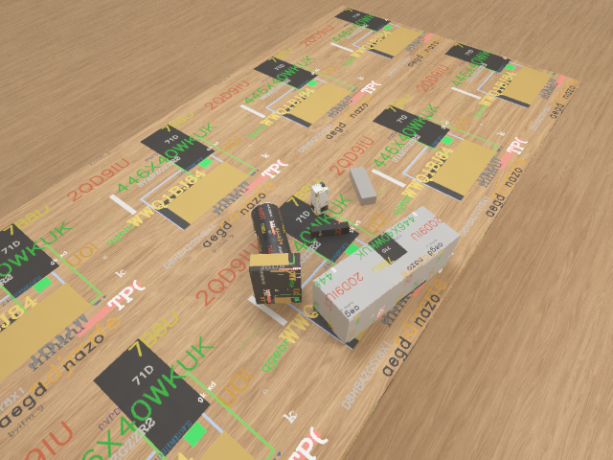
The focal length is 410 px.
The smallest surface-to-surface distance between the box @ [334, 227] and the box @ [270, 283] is 10.2 cm.
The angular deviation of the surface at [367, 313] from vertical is 0°.
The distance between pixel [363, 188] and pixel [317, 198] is 10.7 cm.
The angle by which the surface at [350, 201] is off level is 0°.
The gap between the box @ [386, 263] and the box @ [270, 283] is 2.0 cm.
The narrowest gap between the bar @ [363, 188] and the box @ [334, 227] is 6.2 cm.
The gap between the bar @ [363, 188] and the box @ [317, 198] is 6.6 cm.
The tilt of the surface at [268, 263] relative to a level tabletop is 0°.
